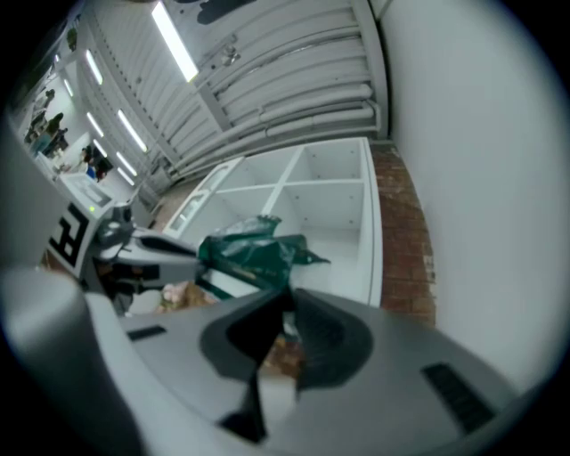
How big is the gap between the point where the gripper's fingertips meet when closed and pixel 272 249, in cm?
3.4

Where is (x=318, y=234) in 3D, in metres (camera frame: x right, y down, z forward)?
(0.132, 0.047, 0.565)

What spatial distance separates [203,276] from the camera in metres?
0.152

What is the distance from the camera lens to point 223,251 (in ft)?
0.472

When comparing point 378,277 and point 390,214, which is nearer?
point 378,277

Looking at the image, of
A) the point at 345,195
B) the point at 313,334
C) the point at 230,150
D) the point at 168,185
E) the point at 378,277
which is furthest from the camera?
the point at 168,185

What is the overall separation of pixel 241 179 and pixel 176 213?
0.457 meters

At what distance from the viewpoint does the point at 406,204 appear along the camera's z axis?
0.560m

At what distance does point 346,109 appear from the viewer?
41.41 inches

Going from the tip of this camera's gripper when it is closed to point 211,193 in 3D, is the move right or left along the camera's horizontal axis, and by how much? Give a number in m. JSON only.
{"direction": "left", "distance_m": 0.383}

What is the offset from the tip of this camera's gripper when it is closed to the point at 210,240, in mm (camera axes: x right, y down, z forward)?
(-92, -32, 51)

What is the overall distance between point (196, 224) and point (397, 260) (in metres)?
0.897

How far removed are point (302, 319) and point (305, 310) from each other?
13mm

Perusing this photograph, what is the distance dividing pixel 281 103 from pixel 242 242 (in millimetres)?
1751

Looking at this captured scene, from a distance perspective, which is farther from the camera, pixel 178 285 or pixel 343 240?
pixel 178 285

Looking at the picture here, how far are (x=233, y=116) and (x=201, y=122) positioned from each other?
0.691m

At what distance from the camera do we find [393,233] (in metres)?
0.509

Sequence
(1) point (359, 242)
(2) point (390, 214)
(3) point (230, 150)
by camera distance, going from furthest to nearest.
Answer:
(3) point (230, 150), (2) point (390, 214), (1) point (359, 242)

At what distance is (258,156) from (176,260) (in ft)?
2.514

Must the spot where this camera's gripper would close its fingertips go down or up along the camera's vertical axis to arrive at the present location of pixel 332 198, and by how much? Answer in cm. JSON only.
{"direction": "up", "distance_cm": 13.6}

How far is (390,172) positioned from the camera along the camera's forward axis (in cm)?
72.1

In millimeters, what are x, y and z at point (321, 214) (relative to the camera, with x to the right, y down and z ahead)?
(129, -37, 508)

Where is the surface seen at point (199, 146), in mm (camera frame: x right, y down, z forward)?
(-1677, -1478, 2086)

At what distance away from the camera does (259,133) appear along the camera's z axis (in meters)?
1.226

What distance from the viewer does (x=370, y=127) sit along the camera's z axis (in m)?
0.845

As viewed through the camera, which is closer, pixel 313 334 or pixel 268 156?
pixel 313 334

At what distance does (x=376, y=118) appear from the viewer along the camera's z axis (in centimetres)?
76.7
